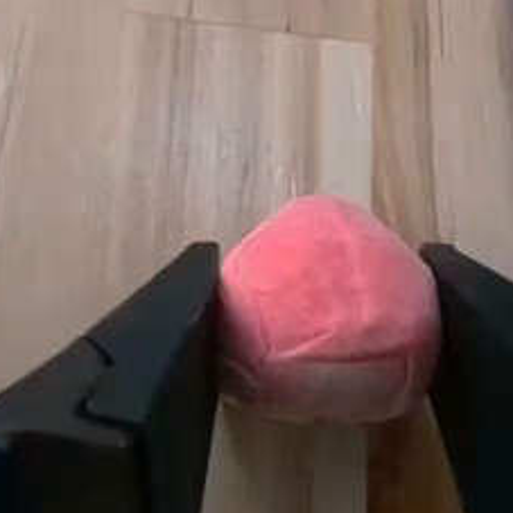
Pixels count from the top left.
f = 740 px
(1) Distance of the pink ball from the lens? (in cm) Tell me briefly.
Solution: Looks like 8.7 centimeters.
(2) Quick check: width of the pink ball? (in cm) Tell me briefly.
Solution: I'd put it at 2.6 centimeters.
